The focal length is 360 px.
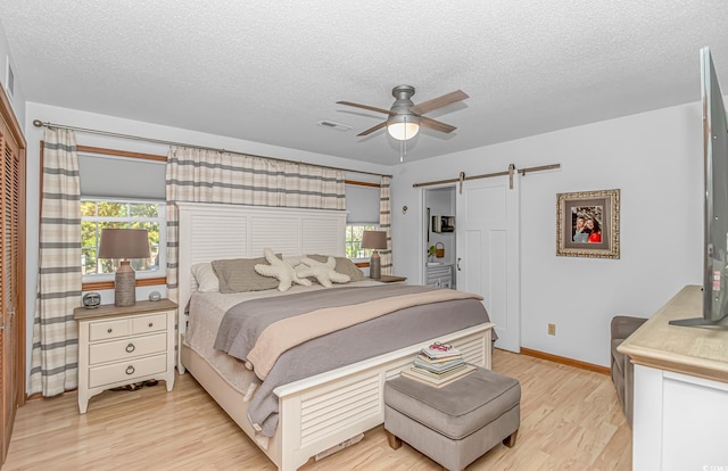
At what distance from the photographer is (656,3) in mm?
1742

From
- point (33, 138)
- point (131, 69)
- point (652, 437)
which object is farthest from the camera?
point (33, 138)

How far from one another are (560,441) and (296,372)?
1798mm

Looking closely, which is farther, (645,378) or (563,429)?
(563,429)

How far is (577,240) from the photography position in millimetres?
3711

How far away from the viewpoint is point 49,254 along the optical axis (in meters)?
2.97

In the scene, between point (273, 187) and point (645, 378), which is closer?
point (645, 378)

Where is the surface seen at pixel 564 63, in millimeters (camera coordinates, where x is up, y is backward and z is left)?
(1109, -2334, -1292)

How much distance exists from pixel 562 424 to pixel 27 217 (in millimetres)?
4450

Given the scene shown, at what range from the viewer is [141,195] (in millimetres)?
3525

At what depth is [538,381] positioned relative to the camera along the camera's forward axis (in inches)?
133

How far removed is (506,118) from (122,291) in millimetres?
3769

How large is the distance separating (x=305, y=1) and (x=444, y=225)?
5187 mm

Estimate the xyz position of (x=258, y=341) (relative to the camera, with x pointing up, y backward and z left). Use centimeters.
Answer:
(-63, -216, 63)

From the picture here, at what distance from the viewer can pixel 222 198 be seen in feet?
13.0

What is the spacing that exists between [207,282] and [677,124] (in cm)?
444

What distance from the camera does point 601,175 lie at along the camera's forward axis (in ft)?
11.7

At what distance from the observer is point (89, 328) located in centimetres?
279

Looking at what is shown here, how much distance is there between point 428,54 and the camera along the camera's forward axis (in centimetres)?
220

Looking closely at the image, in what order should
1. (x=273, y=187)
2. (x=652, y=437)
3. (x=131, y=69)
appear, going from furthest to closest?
1. (x=273, y=187)
2. (x=131, y=69)
3. (x=652, y=437)

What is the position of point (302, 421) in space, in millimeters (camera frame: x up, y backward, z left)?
(-1058, -2064, 353)

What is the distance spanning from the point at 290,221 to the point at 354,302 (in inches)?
78.1

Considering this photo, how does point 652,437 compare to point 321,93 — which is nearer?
point 652,437
